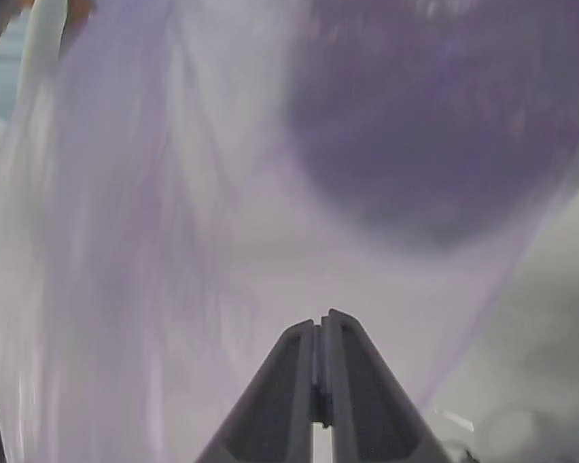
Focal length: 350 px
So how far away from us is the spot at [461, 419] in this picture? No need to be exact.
That's 44 cm.
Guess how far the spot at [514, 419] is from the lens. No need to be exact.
I'd say 37 cm.
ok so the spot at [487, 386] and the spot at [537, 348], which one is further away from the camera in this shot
The spot at [487, 386] is further away.
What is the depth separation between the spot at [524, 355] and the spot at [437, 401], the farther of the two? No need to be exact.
12 cm farther.
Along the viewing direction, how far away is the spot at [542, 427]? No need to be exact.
About 34 cm.
